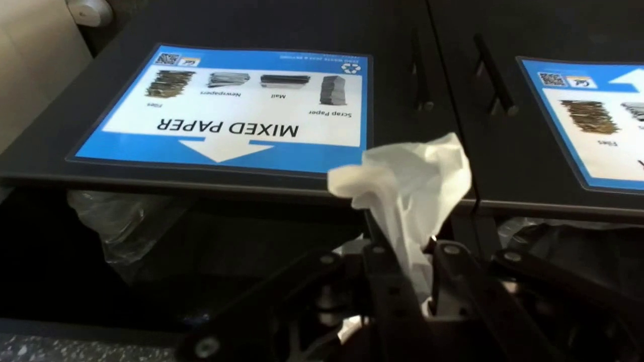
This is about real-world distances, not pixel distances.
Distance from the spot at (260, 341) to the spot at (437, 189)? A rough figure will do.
9 cm
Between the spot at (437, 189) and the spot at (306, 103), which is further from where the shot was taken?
The spot at (306, 103)
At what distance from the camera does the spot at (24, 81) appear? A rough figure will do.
82 cm
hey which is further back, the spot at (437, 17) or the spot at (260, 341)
The spot at (437, 17)
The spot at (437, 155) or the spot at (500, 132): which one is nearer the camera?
The spot at (437, 155)
